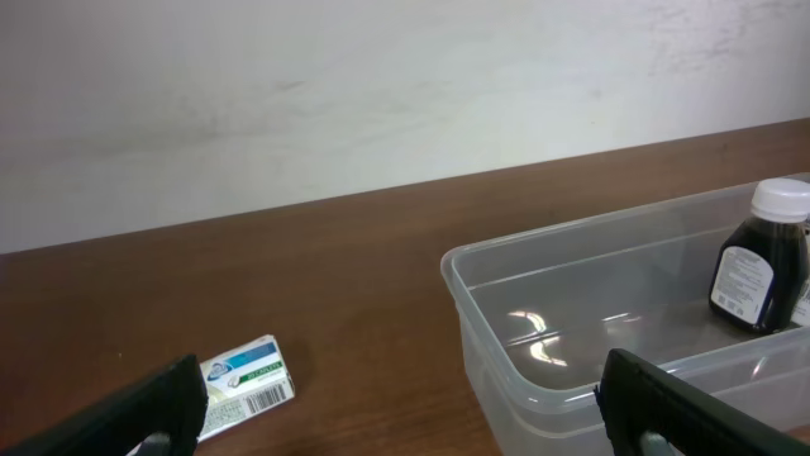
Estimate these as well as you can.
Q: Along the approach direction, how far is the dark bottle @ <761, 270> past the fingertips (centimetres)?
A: about 17.4 cm
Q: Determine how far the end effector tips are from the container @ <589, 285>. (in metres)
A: about 0.264 m
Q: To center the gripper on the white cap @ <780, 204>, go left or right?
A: right
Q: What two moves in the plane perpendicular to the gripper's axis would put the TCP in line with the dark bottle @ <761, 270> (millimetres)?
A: right: 250 mm, down: 80 mm
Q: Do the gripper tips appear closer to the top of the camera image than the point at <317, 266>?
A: no
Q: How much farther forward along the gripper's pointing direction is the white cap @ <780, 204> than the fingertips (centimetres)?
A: about 17.9 cm
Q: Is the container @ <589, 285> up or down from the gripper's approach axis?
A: down
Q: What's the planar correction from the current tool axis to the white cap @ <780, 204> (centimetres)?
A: right: 24.8 cm, down: 3.2 cm
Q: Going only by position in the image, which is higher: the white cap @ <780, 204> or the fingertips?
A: the white cap @ <780, 204>
